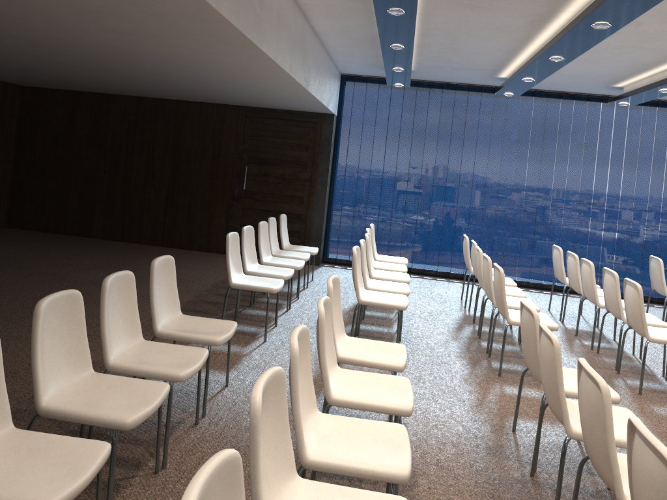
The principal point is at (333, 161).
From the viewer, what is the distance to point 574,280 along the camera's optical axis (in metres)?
6.60

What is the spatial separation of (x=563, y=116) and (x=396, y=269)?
13.5 ft

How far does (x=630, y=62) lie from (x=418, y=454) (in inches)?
205

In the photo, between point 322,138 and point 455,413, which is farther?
point 322,138

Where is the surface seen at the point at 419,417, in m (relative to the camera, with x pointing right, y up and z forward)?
(0.57, -1.71, 3.82)

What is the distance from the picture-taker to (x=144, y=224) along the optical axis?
9.52 meters

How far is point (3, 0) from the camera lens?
144 inches

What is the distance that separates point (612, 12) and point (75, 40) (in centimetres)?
425

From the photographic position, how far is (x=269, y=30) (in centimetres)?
459

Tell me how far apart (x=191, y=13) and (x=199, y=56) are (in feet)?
5.10

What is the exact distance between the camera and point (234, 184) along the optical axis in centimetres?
936

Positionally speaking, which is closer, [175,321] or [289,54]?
[175,321]

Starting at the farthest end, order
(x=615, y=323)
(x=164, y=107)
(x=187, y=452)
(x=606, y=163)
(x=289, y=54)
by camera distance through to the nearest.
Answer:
(x=164, y=107) > (x=606, y=163) > (x=615, y=323) > (x=289, y=54) > (x=187, y=452)

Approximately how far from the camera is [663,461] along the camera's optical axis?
1.67 metres

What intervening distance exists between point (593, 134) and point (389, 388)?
716cm

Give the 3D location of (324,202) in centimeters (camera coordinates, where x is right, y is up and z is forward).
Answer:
(-14, -66, 919)

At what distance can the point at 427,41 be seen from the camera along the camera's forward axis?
21.6ft

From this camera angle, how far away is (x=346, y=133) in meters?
9.41

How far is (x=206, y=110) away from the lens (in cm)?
943

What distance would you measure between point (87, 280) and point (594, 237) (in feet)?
23.9

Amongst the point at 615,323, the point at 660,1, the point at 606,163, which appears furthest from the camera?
the point at 606,163

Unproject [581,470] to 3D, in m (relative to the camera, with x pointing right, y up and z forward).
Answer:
(1.12, -1.40, 2.59)
